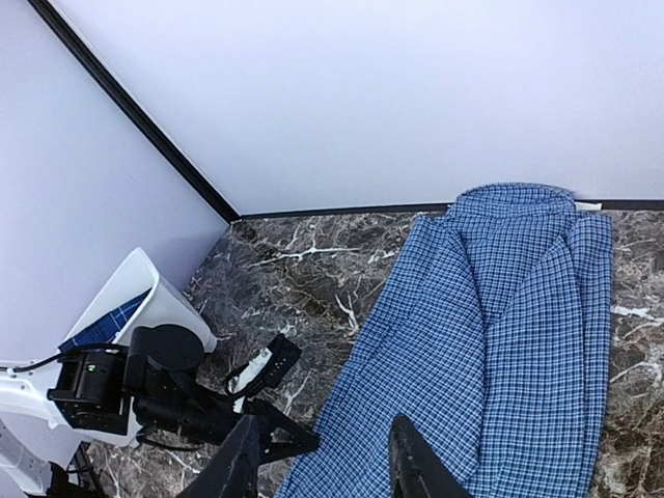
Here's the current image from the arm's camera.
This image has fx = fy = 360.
In the pointing direction, the distance still to close between the jaws and the shirt at x=498, y=311 is 23.3 centimetres.
Seen from the wrist camera, the shirt at x=498, y=311 is offset from the fingertips by 19.5 centimetres right.
